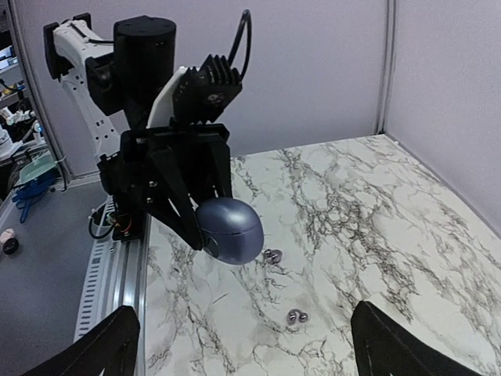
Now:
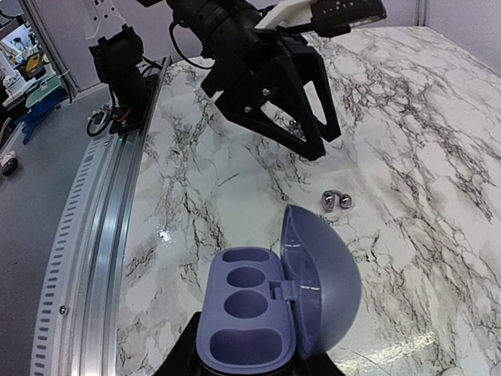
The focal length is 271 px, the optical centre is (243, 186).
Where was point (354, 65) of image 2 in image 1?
[317, 189]
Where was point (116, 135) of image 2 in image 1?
[119, 241]
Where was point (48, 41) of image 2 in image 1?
[49, 128]
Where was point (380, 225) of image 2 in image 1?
[327, 333]
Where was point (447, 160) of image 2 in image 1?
[382, 279]
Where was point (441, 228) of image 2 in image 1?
hidden
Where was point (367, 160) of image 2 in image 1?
[321, 284]
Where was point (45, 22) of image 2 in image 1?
[47, 108]
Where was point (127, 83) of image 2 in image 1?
[129, 196]
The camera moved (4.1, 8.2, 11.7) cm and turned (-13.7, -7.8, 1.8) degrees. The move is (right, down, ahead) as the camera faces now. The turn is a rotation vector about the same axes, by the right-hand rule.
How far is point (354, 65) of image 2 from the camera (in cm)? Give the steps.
Match in image 1: (317, 189)
Lens distortion: too large to triangulate
Depth by eye ~ 42.4 cm
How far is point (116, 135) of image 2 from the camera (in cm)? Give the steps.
Match in image 1: (119, 241)
Lens distortion: too large to triangulate
Depth by eye ~ 42.7 cm
